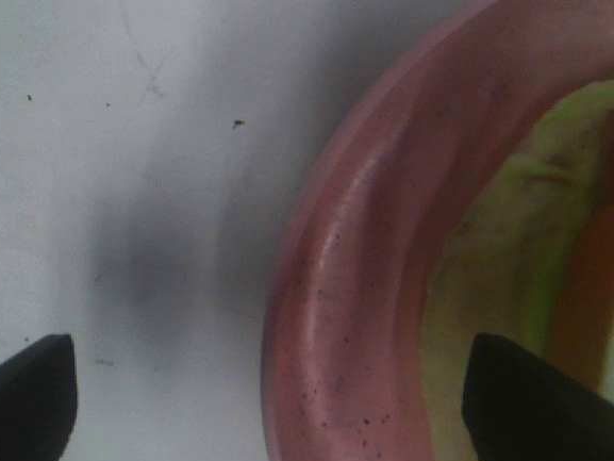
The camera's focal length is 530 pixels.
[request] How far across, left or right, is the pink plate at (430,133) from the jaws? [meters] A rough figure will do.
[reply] 0.04 meters to the right
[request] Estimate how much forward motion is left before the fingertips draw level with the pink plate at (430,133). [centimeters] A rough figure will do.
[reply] 4 centimeters
